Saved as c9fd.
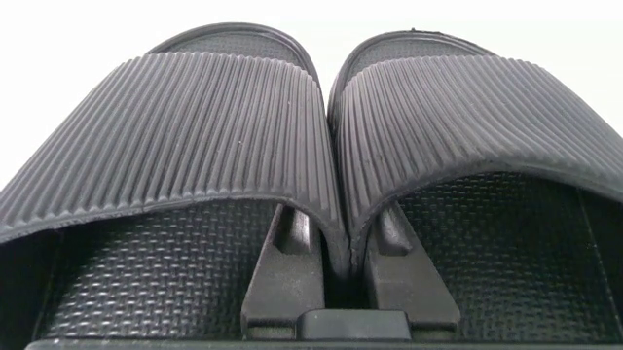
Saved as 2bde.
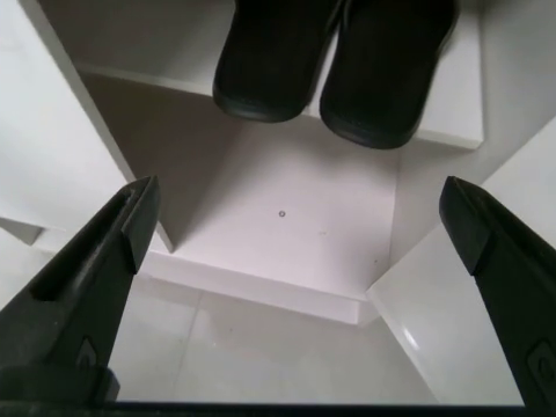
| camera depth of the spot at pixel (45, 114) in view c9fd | 0.23 metres |
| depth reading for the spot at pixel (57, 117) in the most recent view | 0.21 metres |
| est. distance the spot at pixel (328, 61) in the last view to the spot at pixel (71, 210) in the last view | 0.27 metres |
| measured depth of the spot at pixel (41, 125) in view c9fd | 0.23 metres |
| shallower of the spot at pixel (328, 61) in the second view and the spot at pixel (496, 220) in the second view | the spot at pixel (496, 220) in the second view |
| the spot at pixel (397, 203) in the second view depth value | 0.40 metres |
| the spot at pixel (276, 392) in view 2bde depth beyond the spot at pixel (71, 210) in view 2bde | 0.11 metres |
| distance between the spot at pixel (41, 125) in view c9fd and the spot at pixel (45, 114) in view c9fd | 0.01 metres |
